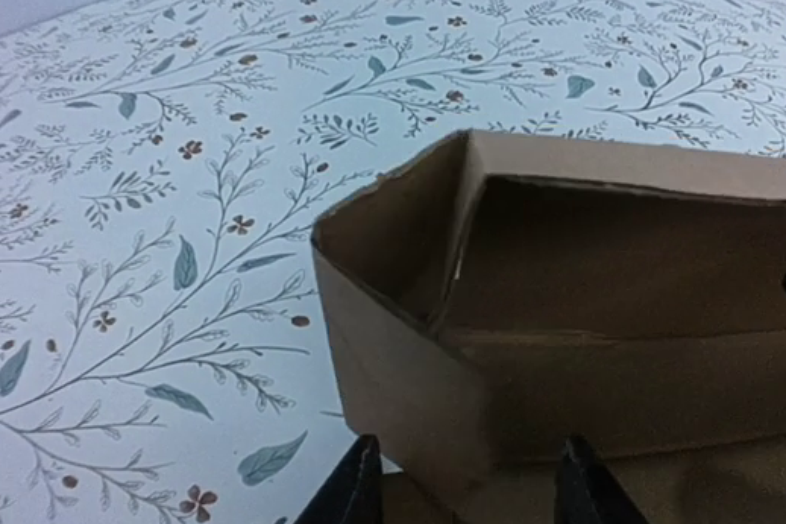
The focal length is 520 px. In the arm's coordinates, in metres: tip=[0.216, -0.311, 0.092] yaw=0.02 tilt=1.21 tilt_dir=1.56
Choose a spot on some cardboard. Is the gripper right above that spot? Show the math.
Cardboard: at (524, 336)
Spot straight below the gripper: (451, 523)
Gap right in the image ≈ 0.025 m
Gap up in the image ≈ 0.068 m
Image right, in the arm's axes = (cos(yaw), sin(yaw)) = (cos(0.02), sin(0.02)) = (1.000, 0.020)
Image up, in the arm's axes = (-sin(yaw), cos(yaw)) = (-0.020, 1.000)
Move = gap right × image right + gap up × image up = 0.025 × (1.000, 0.020) + 0.068 × (-0.020, 1.000) = (0.024, 0.069) m
Target = tip + move = (0.216, -0.311) + (0.024, 0.069) = (0.240, -0.242) m
Distance to move = √(0.024² + 0.069²) = 0.073 m
Lined up (within 0.02 m)? 0.073 ≥ 0.02, so no
